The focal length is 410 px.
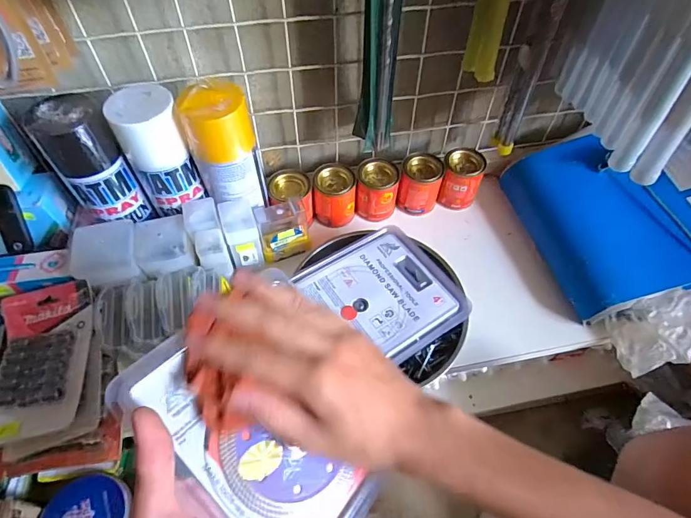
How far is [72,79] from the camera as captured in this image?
1.428ft

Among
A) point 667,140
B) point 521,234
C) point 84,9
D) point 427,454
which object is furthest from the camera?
point 521,234

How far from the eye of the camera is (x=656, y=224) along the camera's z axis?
1.616 ft

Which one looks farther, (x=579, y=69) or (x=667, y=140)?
(x=579, y=69)

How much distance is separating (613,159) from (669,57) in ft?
0.31

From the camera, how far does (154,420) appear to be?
0.23 metres

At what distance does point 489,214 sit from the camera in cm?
58.3

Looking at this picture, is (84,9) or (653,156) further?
(84,9)

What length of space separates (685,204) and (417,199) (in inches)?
12.85

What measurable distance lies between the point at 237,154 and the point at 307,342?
24.7cm

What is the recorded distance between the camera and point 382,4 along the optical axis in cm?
36.3

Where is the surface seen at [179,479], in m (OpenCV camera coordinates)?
(-0.096, 0.128, 0.237)

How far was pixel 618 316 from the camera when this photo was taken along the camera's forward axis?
1.496 feet

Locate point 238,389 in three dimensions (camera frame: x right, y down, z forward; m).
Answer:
(-0.065, 0.079, 0.247)

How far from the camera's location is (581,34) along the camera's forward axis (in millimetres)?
439

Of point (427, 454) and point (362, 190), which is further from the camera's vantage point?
point (362, 190)

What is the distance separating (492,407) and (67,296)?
656 mm

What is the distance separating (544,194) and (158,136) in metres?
0.46

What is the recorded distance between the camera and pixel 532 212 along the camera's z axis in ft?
1.77

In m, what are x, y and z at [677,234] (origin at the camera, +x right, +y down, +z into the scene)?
(0.389, -0.029, 0.478)

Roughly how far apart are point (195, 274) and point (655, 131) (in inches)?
18.01

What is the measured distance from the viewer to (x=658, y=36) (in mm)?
343

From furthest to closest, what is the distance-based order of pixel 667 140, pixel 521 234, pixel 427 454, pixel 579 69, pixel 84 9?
pixel 521 234, pixel 579 69, pixel 84 9, pixel 667 140, pixel 427 454
